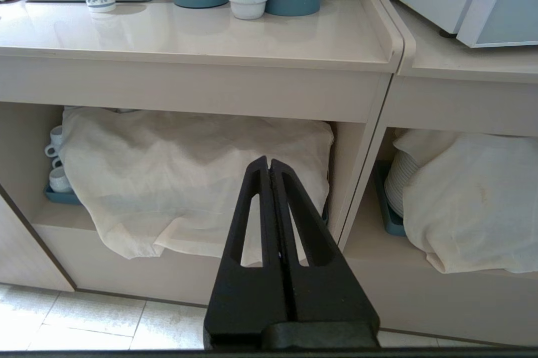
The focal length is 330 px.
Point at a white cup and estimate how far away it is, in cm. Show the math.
Location: (60, 184)
Edge pixels: (53, 169), (63, 192)
Size in pixels = sqrt((63 - 53)^2 + (192 - 169)^2) = 25 px
True size: about 7.1 cm
Depth = focal length * true size / size in pixels = 330 * 7.1 / 25 = 93.7 cm
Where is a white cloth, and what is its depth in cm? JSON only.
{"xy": [155, 163], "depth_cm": 80.3}
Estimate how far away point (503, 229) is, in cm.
73.3
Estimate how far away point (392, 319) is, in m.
0.978
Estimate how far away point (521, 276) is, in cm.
76.5
